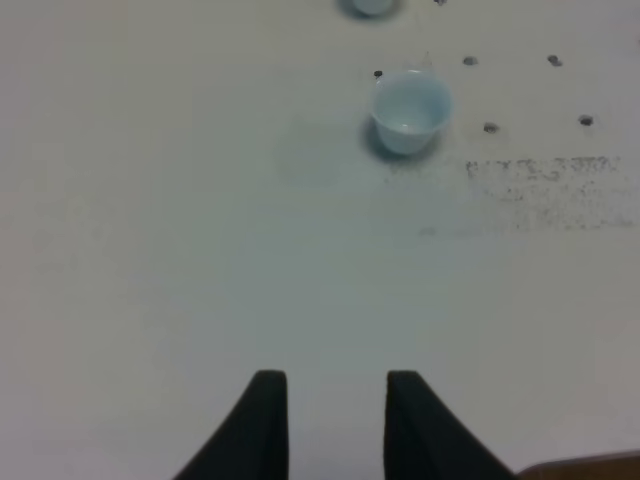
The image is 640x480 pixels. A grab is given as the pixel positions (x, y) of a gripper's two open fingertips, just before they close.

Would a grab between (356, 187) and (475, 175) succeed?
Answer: No

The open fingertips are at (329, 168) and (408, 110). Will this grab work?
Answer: No

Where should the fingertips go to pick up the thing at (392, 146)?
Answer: [[351, 121], [461, 140]]

